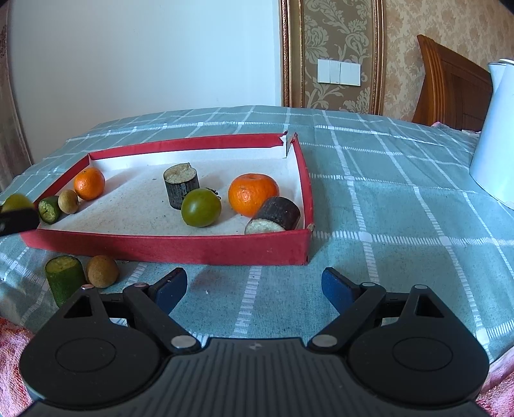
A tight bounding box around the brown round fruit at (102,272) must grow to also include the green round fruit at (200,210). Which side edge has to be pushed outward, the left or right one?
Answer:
right
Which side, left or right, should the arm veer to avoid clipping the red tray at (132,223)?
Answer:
right
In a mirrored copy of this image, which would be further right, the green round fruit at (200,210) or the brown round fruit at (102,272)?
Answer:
the brown round fruit
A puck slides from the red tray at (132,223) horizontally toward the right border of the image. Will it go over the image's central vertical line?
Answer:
yes
